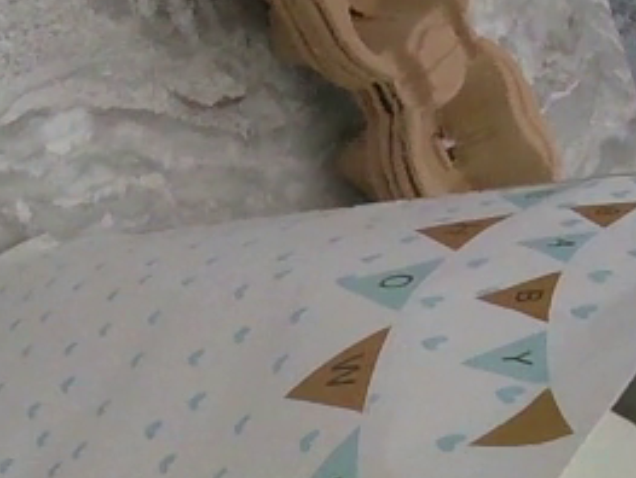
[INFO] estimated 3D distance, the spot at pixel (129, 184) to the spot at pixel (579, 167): 0.345 m
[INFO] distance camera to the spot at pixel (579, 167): 0.619 m
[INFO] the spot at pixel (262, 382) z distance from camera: 0.173 m
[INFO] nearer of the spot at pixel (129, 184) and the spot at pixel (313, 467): the spot at pixel (313, 467)
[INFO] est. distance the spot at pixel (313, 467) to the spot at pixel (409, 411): 0.017 m
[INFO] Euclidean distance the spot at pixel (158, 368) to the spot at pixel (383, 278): 0.054 m
